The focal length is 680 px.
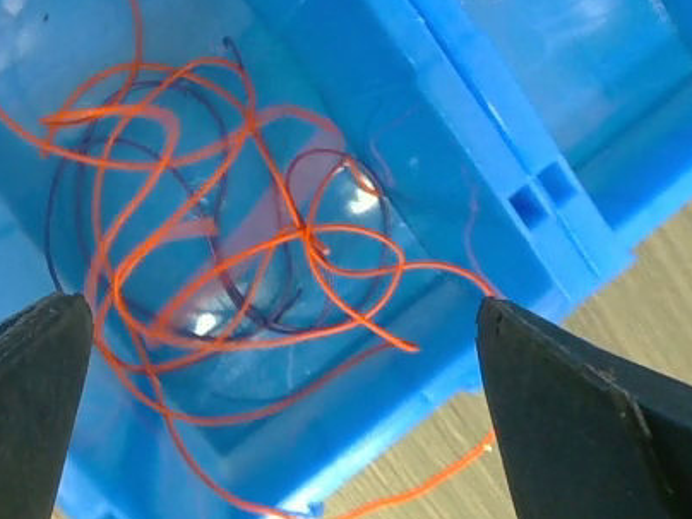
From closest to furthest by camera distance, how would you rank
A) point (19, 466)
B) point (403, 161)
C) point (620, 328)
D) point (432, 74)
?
point (19, 466) → point (432, 74) → point (403, 161) → point (620, 328)

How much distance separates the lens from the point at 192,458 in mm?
259

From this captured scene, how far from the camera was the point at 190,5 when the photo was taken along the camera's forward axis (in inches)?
10.11

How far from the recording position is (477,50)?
174 millimetres

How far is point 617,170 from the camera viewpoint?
11.39 inches

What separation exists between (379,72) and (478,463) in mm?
202

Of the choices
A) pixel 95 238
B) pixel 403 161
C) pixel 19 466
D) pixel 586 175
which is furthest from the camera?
pixel 586 175

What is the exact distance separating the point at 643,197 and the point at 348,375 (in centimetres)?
13.5

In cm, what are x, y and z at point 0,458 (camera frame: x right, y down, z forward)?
(-5.4, 3.1, 10.2)

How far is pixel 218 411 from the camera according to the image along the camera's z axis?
0.287 meters

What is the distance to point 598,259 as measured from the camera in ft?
0.631

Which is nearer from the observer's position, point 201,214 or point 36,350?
point 36,350

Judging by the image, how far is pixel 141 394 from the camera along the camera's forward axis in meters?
0.269

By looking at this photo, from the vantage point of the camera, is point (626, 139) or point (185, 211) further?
point (626, 139)

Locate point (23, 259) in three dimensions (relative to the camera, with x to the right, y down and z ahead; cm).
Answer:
(-11.7, 0.0, 23.6)

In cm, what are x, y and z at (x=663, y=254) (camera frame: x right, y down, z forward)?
(15.0, -0.3, 32.7)

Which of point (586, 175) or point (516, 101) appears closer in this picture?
point (516, 101)

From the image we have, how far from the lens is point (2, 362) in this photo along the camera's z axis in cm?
10.2

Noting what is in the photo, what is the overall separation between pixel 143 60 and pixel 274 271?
0.100 meters

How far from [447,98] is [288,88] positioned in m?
0.112

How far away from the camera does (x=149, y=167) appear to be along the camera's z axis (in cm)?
26.4

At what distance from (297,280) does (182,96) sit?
8.9 centimetres
